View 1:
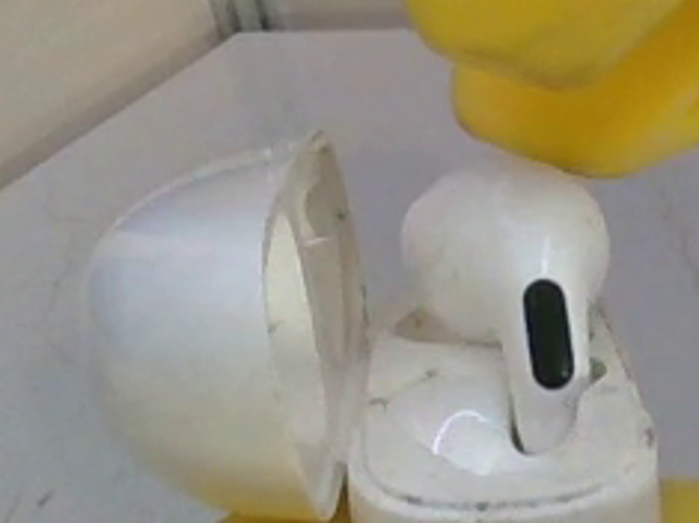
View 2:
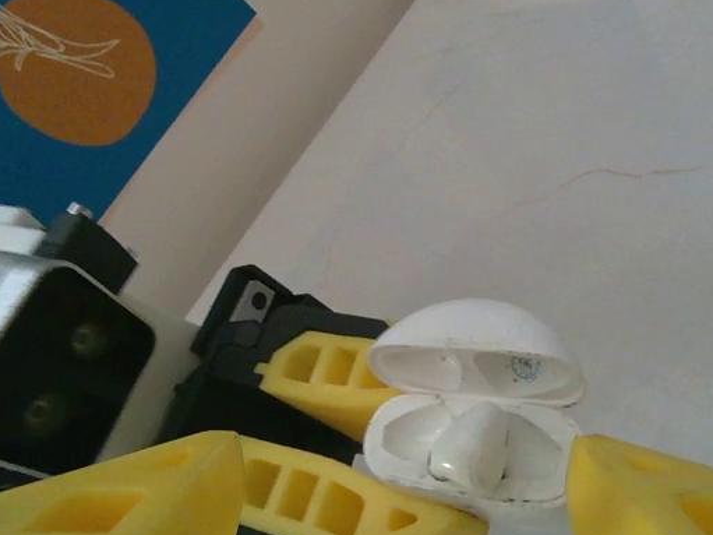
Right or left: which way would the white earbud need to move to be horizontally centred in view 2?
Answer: left
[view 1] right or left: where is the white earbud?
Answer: right
